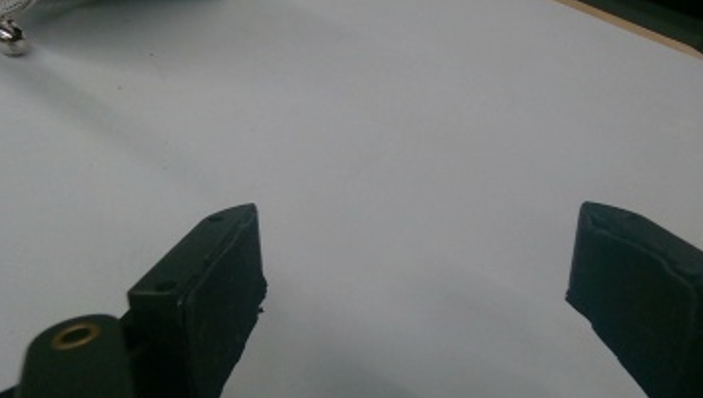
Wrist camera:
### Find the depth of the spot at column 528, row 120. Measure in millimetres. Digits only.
239

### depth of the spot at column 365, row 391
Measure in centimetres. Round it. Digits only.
12

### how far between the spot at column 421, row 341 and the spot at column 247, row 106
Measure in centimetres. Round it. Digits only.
13

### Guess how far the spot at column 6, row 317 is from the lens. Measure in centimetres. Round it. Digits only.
12

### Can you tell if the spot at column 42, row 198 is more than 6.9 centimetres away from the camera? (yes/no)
Yes

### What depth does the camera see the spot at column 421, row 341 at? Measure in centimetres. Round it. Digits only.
14

